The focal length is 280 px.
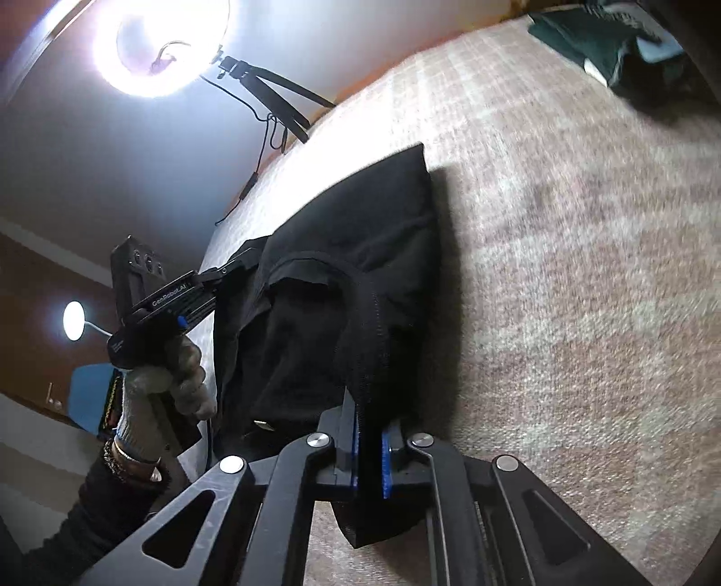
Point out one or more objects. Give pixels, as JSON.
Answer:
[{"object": "bright ring light", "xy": [157, 50]}]

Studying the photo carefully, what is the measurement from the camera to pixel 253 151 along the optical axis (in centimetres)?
52.2

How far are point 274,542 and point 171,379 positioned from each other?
0.701 ft

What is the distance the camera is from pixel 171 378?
197mm

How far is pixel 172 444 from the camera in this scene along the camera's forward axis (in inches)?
7.43

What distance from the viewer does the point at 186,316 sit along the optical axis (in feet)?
0.706

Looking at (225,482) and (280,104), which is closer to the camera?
(225,482)

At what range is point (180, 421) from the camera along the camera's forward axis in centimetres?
20.0

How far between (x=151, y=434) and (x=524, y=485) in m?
0.266

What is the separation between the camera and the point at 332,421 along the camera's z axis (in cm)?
9.1

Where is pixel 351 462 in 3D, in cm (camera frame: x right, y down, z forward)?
(-0.2, 4.1, 7.1)

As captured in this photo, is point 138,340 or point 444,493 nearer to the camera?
point 444,493

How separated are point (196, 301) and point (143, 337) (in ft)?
0.208

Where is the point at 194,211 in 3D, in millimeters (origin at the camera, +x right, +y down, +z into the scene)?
(-535, -344, 749)

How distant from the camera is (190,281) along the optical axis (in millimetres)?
214

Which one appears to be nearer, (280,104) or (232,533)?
(232,533)

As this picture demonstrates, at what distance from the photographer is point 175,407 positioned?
20.0 centimetres
